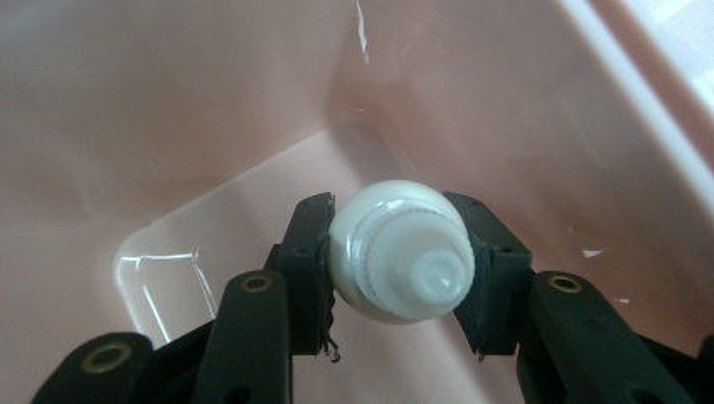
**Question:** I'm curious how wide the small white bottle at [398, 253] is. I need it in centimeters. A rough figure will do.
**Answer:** 3 centimeters

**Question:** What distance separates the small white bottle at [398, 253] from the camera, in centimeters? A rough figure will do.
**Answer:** 7 centimeters

